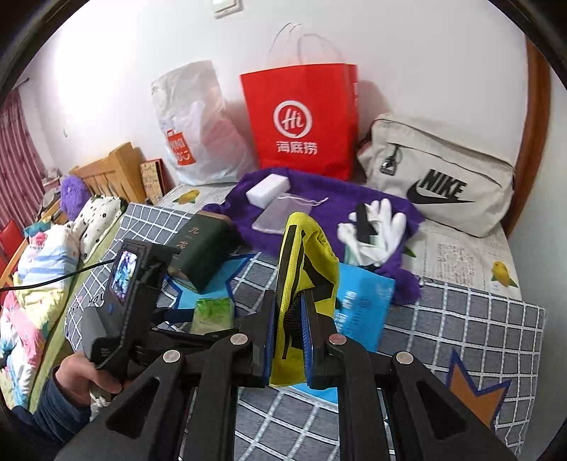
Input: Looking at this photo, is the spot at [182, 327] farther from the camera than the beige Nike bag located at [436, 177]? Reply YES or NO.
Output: NO
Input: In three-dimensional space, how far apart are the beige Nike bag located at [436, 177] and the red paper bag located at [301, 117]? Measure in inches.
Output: That's roughly 11.3 inches.
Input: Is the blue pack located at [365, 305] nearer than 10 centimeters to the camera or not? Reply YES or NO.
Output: NO
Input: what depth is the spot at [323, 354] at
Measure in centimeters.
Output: It's roughly 7.3 centimeters from the lens.
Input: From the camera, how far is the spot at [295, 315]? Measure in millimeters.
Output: 115 millimeters, roughly.
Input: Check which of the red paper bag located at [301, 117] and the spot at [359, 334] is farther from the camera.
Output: The red paper bag located at [301, 117] is further away.
